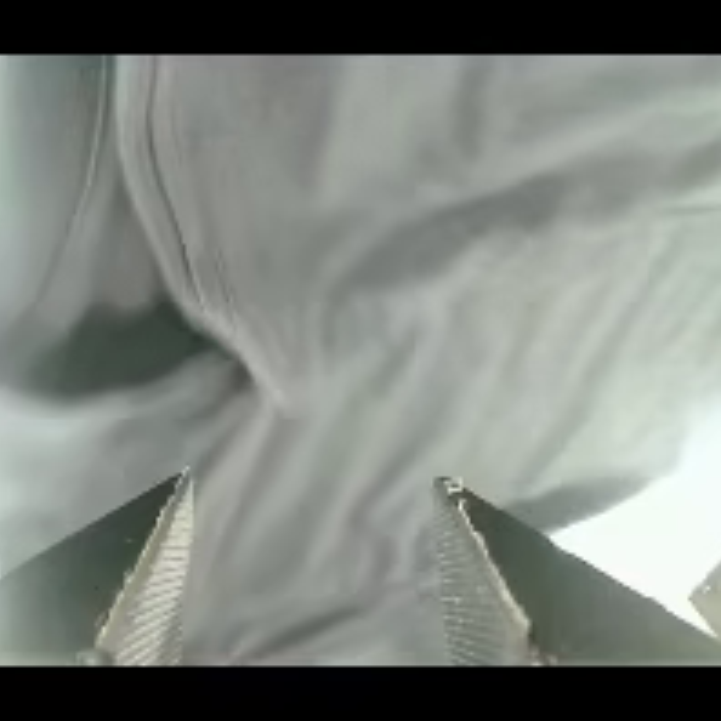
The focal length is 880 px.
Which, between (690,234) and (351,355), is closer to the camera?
(351,355)

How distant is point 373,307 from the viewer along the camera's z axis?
11.43 inches

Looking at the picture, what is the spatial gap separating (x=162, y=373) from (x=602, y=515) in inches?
15.57

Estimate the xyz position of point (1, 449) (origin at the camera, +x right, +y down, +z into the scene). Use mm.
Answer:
(-95, 24, 228)

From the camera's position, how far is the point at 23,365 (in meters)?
0.216

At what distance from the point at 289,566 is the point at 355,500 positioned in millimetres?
38

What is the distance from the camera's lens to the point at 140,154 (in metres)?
0.198

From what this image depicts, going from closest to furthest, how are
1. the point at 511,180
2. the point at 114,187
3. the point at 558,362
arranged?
the point at 114,187, the point at 511,180, the point at 558,362

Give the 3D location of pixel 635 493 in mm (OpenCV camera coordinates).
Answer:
(181, 88, 583)

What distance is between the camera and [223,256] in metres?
0.234

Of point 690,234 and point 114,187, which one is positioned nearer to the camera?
point 114,187

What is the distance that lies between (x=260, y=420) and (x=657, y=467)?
375 mm

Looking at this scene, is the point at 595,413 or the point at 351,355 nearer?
the point at 351,355

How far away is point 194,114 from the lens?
0.200m

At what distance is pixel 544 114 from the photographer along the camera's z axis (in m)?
0.282

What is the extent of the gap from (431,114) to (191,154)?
0.077 meters

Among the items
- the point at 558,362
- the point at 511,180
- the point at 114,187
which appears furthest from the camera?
the point at 558,362

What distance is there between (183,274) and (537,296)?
0.171m

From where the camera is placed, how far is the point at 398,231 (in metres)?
0.274

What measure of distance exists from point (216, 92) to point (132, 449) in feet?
0.370

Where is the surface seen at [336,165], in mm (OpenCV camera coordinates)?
(-6, -53, 239)

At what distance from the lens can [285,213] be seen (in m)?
0.239

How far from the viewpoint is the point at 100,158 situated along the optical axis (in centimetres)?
19.2
